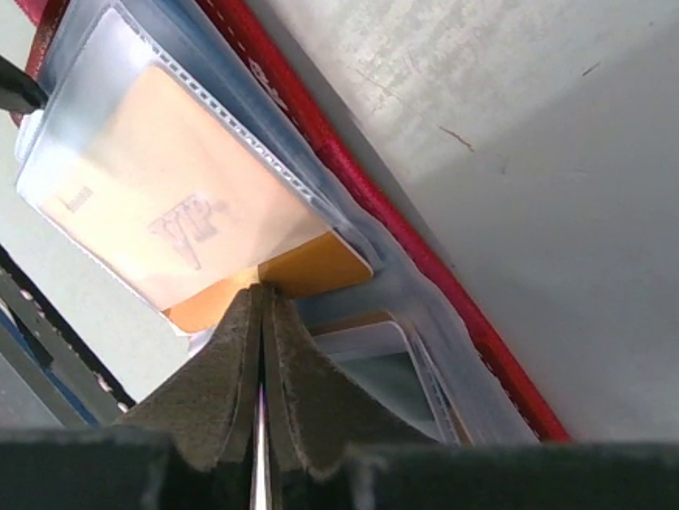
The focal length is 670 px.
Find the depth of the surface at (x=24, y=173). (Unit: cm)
About 15.7 cm

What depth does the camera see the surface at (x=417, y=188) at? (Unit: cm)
About 11.1 cm

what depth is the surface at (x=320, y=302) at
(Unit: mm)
About 135 mm

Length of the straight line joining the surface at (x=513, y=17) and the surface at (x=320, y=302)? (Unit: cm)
About 6.9 cm

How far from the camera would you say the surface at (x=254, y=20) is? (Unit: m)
About 0.107 m

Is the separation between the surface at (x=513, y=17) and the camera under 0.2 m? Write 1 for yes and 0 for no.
1

